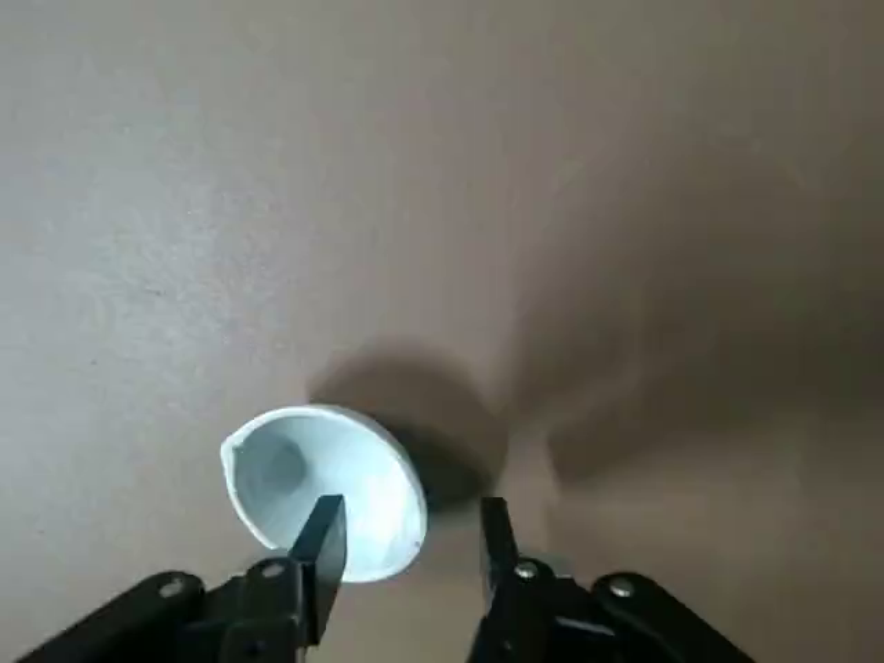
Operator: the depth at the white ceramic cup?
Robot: The white ceramic cup sits about 17.2 centimetres away.
